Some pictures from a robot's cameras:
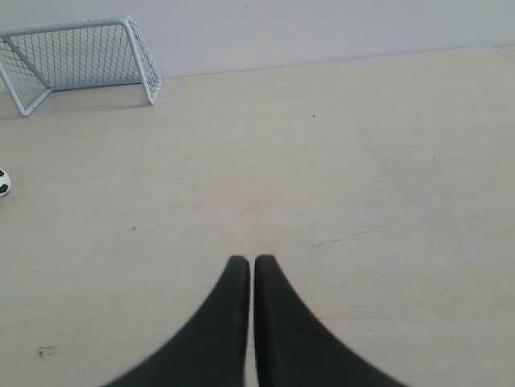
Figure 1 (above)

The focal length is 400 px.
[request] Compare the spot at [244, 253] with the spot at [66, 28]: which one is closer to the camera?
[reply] The spot at [244, 253].
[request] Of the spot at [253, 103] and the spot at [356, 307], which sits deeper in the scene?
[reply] The spot at [253, 103] sits farther back.
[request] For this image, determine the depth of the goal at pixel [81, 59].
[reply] Roughly 24.9 in.
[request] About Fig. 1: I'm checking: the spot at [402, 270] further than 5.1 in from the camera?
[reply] yes
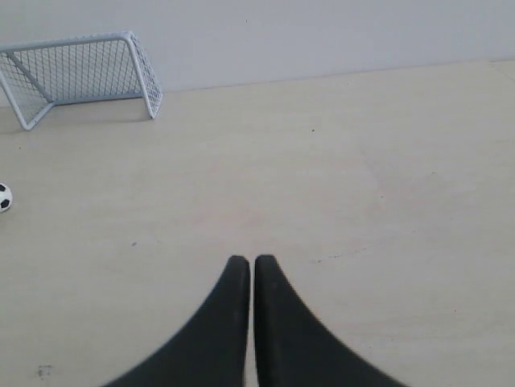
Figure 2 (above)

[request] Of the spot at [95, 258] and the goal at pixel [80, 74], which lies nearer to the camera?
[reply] Pretty sure it's the spot at [95, 258].
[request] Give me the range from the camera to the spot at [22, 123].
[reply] The depth is 23.9 in.
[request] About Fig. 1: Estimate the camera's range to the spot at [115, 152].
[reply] Approximately 19.9 in.
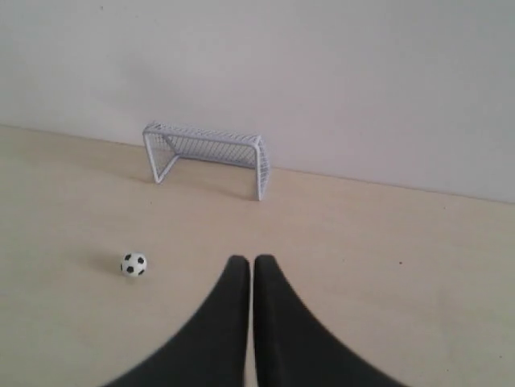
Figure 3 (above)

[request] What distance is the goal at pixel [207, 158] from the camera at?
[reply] It's about 30.3 in away.
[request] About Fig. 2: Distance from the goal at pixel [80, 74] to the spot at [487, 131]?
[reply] The distance is about 23.3 in.
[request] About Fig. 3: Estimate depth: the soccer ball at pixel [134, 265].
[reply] Looks like 22.0 in.
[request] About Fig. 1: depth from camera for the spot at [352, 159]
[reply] Approximately 17.4 in.
